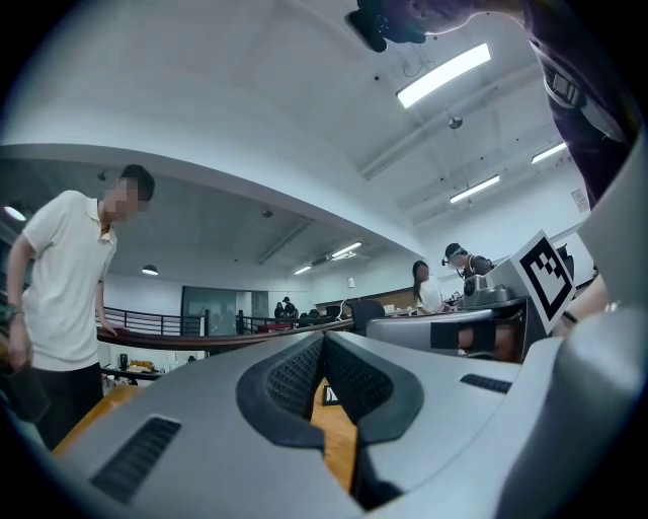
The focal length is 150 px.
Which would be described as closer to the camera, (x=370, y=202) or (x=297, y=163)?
(x=297, y=163)

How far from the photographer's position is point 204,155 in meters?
1.03

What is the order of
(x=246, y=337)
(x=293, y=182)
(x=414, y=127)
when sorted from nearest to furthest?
(x=246, y=337), (x=293, y=182), (x=414, y=127)

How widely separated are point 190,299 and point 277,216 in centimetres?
518.2

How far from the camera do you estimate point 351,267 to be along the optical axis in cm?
665.6

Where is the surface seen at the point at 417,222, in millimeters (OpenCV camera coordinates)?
(3256, -1253, 4813)

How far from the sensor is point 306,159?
2030 mm

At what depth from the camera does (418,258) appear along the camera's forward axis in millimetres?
4658

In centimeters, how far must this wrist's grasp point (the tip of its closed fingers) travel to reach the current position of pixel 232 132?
220.0

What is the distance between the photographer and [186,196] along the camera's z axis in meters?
2.79

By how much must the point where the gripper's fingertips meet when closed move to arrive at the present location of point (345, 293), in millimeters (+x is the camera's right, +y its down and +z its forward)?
(905, 1478, 6385)

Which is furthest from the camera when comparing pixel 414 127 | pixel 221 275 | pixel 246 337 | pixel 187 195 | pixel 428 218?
pixel 221 275

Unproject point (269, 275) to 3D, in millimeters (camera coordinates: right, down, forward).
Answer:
(-2569, 799, 6906)

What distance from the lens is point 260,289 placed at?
6.53 metres

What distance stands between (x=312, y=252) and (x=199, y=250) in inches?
185.48

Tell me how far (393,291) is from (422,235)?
2.30m

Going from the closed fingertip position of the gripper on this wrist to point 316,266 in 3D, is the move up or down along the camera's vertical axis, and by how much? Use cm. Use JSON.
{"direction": "down", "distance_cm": 31.6}

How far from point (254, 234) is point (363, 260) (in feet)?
14.46

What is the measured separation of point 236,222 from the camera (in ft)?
13.55

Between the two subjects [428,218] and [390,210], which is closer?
[390,210]

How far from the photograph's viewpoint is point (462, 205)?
387.0 cm

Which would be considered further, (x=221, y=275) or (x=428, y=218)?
(x=221, y=275)

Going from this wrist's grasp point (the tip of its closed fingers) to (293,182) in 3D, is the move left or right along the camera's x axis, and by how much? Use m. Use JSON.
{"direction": "left", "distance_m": 0.382}

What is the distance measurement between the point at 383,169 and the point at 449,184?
2.26 m

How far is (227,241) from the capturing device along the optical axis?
496.1 cm

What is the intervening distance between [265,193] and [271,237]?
3.92m

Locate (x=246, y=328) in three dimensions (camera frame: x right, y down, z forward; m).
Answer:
(-3.481, 3.158, 6.034)
